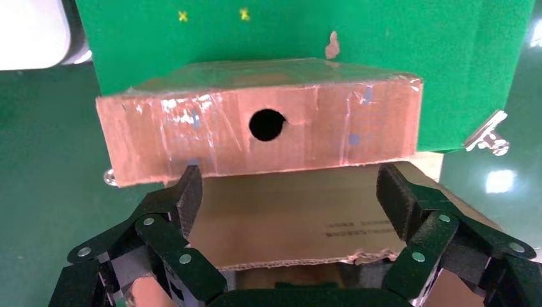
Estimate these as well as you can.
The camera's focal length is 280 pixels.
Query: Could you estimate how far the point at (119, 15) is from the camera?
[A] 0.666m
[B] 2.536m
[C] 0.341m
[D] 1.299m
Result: [C] 0.341m
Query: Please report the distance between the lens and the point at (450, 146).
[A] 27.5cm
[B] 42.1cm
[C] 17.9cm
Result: [B] 42.1cm
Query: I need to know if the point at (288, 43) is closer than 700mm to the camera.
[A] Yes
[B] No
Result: [A] Yes
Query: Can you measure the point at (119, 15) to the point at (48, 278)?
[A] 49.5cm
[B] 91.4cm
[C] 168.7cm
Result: [A] 49.5cm
